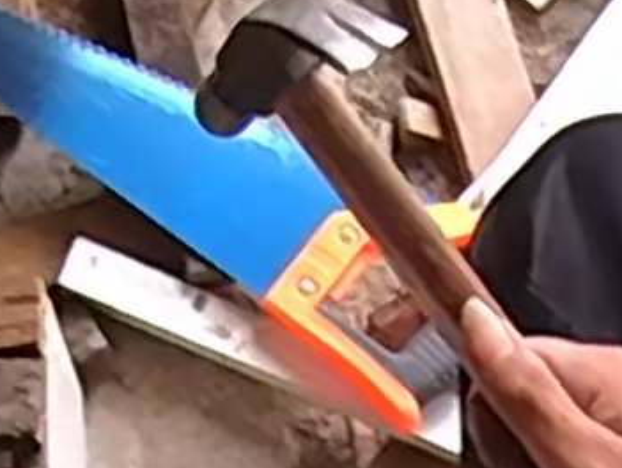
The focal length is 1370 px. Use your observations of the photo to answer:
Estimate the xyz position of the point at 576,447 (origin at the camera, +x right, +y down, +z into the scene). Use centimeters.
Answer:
(8.1, 6.5, 42.7)

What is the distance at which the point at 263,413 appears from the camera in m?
0.733

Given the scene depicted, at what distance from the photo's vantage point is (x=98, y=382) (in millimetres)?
717

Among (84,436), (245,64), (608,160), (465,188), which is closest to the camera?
(245,64)

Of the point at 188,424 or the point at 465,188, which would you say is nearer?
the point at 188,424

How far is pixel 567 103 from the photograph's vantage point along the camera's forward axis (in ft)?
2.637

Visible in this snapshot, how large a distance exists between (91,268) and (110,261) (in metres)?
0.011

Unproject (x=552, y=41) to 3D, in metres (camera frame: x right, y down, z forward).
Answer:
(0.150, -0.120, 0.862)

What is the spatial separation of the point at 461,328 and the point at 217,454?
0.961 ft

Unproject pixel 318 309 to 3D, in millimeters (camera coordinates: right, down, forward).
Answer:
(3, 38, 701)

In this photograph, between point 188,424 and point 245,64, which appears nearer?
point 245,64

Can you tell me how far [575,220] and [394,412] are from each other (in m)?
0.194

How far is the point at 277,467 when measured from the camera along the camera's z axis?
727 millimetres

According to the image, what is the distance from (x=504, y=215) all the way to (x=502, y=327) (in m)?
0.113

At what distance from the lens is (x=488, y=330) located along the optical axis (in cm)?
44.6

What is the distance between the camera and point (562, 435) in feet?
1.409

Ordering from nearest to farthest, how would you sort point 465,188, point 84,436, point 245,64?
point 245,64, point 84,436, point 465,188

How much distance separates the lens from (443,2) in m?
0.844

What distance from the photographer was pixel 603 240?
52.7 cm

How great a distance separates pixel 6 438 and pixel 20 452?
1.1cm

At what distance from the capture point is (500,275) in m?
0.538

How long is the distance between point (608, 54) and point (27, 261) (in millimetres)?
357
